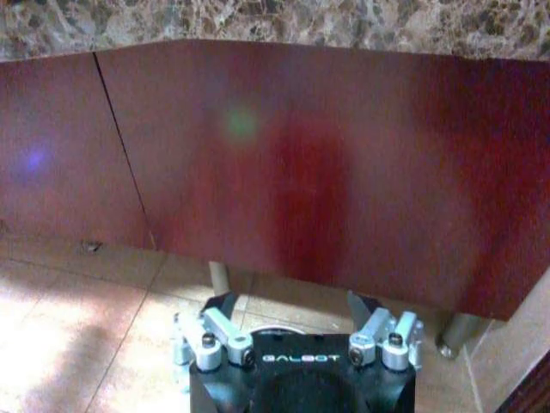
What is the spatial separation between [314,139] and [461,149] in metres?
0.209

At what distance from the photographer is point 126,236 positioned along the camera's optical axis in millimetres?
630

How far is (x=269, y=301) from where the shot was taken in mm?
775

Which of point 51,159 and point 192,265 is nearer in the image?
point 51,159

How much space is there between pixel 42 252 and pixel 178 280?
0.480 metres

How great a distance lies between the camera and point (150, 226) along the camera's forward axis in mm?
597

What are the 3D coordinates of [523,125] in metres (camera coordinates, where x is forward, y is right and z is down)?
(0.362, 0.319, -0.087)

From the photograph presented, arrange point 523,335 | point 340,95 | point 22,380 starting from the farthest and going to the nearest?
point 22,380 > point 523,335 > point 340,95

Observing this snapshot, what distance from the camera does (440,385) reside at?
0.631 m

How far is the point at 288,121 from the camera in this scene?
1.388ft

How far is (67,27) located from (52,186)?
388 millimetres

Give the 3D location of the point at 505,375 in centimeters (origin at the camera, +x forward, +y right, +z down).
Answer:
(52.9, 43.2, 23.0)

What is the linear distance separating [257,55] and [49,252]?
91.7cm

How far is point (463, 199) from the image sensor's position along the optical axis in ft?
1.414

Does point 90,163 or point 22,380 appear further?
point 22,380

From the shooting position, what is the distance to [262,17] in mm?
309

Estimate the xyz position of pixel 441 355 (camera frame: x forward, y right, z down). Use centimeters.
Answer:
(66.8, 39.1, 25.5)

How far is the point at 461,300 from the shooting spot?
1.763 ft

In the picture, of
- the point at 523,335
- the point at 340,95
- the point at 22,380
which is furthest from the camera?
the point at 22,380

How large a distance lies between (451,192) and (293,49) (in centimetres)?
29.0

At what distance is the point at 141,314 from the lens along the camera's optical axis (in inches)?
29.93

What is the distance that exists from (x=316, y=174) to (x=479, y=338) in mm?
480
